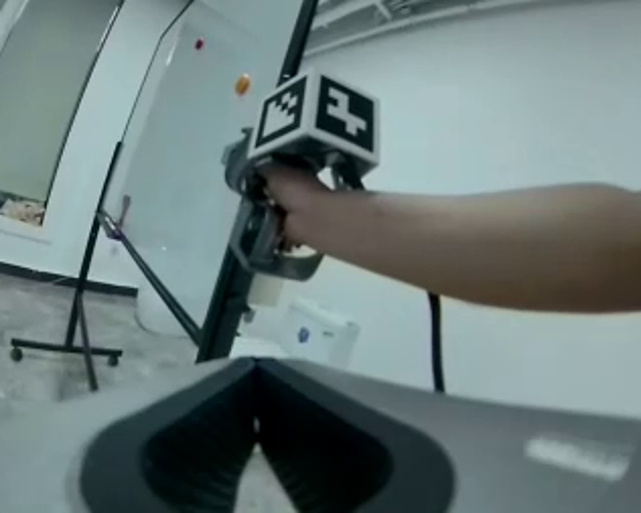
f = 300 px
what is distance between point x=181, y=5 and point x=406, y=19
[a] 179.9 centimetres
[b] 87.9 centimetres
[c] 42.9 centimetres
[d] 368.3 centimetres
a

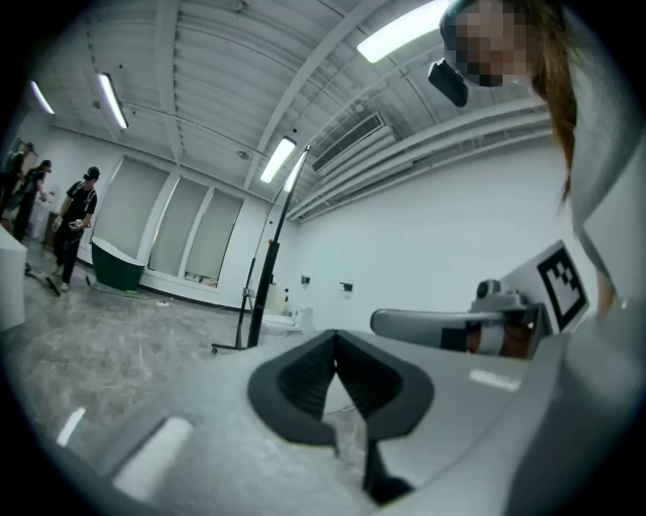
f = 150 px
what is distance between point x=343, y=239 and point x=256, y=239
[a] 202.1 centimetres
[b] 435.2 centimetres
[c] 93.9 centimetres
a

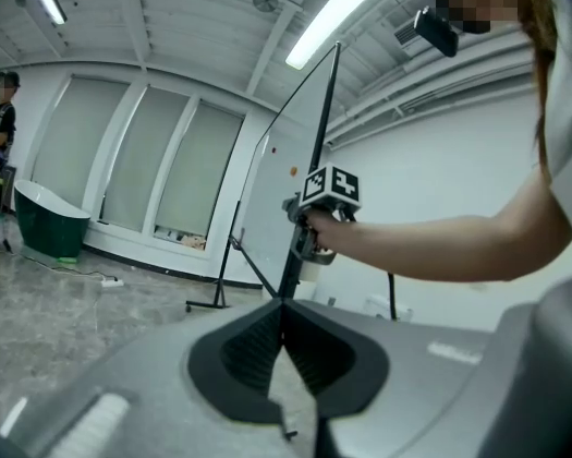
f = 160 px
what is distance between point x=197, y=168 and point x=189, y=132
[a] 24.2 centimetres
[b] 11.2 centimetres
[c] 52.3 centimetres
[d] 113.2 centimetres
c

